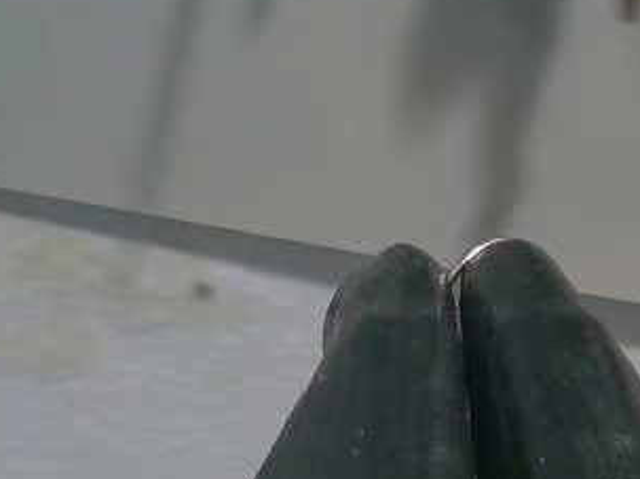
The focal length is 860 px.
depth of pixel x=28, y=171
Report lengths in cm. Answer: 21.3 centimetres
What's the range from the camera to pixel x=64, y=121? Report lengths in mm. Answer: 204 millimetres
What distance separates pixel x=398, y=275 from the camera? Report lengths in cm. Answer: 8.5 centimetres
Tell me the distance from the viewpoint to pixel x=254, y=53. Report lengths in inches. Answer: 7.2 inches
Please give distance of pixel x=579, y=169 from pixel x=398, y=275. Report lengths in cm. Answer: 9.9 centimetres
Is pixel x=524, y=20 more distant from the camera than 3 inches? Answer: Yes
